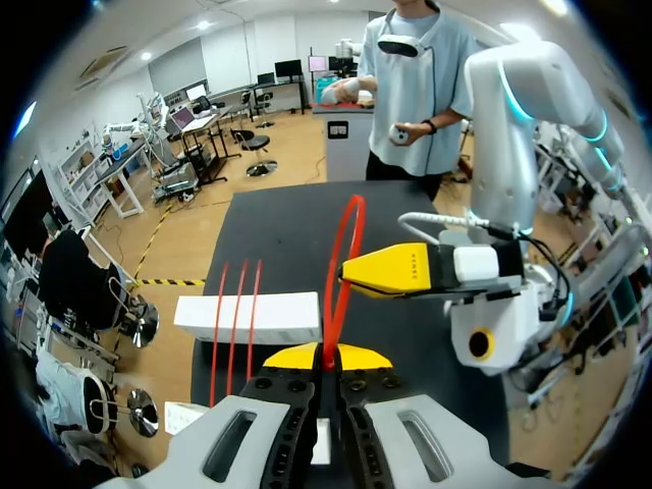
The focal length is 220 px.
What's the camera's distance to the spot at (201, 90)? Round it. Use a full sentence. Answer: As far as I can tell, the spot at (201, 90) is 329 cm from the camera.
Quick check: how far is the spot at (238, 363) from the spot at (201, 90)? Round it. Use a full sentence. Answer: distance from the spot at (238, 363) to the spot at (201, 90) is roughly 574 cm
How far does the spot at (439, 198) lie from the point of view of this shot? Round it. Use a full sentence. Answer: The spot at (439, 198) lies at roughly 195 cm from the camera.
Quick one: depth of the spot at (458, 104)? Round it. Use a full sentence. Answer: Relative to the camera, the spot at (458, 104) sits at a depth of 50 cm.
Of the spot at (467, 296) and the spot at (238, 363), which sits deeper in the scene? Use a full sentence. Answer: Of the pair the spot at (467, 296) and the spot at (238, 363), the one farther out is the spot at (238, 363).
Find the distance between the spot at (467, 296) and the spot at (351, 150). Round it. Use a full sentence. Answer: distance from the spot at (467, 296) to the spot at (351, 150) is roughly 166 cm
In terms of depth, which comes first from the camera: the spot at (351, 150) or the spot at (482, 279)? Use a full sentence. Answer: Of the spot at (351, 150) and the spot at (482, 279), nearest the camera position is the spot at (482, 279).
Estimate how far the spot at (482, 279) lies from the spot at (439, 198) in the physical scene. Round it. Use a full sentence. Answer: The distance separating the spot at (439, 198) and the spot at (482, 279) is roughly 218 cm.
